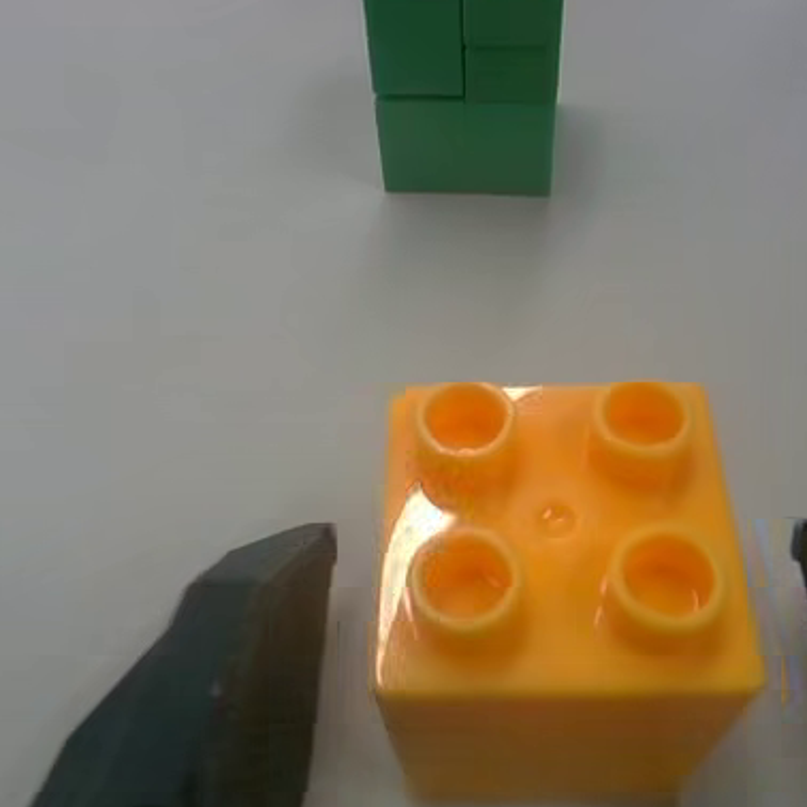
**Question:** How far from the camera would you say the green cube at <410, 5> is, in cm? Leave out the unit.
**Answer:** 12.7

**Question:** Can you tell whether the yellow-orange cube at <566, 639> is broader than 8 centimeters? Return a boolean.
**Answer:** false

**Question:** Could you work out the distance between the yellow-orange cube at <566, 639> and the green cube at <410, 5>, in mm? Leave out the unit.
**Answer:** 104

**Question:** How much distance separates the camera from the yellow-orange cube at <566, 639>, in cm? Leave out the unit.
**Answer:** 7.3

